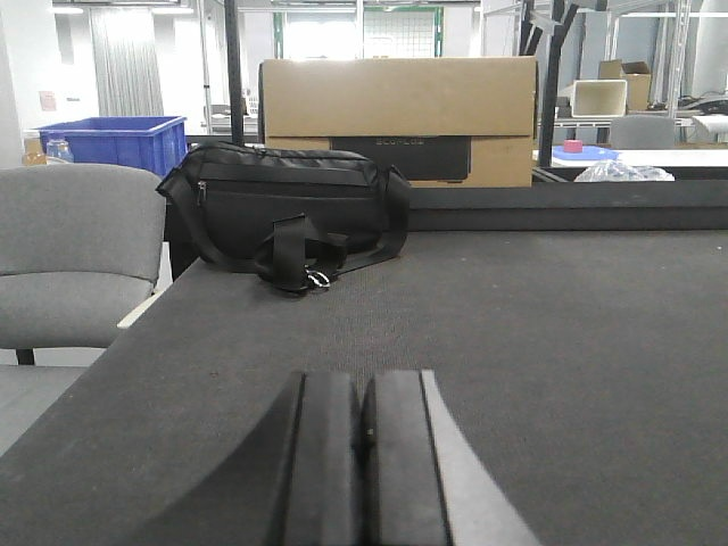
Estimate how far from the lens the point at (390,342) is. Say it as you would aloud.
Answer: Fifty-four centimetres
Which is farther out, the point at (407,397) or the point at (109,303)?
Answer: The point at (109,303)
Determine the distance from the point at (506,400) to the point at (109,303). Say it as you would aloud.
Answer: Ninety-two centimetres
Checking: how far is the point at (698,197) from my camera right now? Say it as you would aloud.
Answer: Ninety-two centimetres
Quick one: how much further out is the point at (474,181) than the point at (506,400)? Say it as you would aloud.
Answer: Fifty centimetres
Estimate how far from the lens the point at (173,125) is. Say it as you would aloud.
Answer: One hundred sixty-one centimetres
